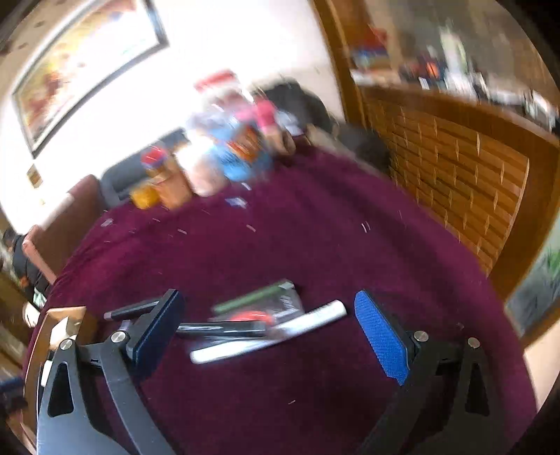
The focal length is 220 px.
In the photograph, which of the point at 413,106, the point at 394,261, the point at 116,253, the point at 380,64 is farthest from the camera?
the point at 380,64

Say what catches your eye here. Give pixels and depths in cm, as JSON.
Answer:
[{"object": "white marker", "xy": [318, 316], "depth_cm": 17.0}]

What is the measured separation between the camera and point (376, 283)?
0.615ft

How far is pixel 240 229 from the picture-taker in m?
0.320

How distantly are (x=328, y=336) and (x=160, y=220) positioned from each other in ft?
1.366

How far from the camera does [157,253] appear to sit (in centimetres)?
34.1

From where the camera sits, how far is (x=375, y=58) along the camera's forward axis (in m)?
0.708

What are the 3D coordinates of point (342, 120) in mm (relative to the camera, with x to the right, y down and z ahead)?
(613, -908, 1556)

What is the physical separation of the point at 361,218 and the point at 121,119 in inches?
74.22

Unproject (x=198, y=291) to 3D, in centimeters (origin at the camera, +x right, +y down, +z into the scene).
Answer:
(-8.7, 7.5, 24.9)

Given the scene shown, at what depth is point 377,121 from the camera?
3.154 ft

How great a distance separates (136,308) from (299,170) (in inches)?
13.57

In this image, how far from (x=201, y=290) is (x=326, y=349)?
16.2 cm

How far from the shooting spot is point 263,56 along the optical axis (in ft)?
3.996

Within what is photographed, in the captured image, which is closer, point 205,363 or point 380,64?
point 205,363

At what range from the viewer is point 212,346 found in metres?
0.175

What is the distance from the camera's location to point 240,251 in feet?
0.931

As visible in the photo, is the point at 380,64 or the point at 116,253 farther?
the point at 380,64
